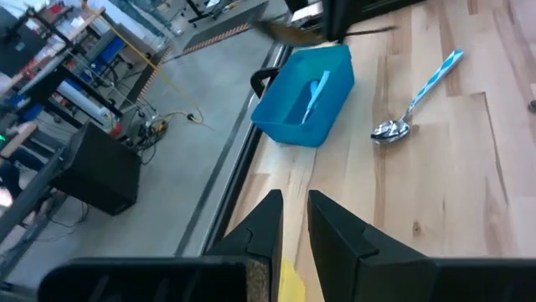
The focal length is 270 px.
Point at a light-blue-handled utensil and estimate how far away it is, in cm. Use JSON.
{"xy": [391, 130], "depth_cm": 37.8}
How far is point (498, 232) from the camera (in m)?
0.263
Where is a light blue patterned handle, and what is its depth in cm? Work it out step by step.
Pixel: (455, 58)
Edges: (409, 105), (462, 50)
Size in the image = sqrt((462 - 409)^2 + (105 - 50)^2) = 76 px
Physical size ≈ 11.9 cm
Distance from the camera = focal length * physical size / size in the image = 270 * 11.9 / 76 = 42.3 cm
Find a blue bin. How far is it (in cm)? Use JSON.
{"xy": [278, 114], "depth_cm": 51.8}
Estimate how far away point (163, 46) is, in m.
4.526
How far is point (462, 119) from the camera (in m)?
0.350
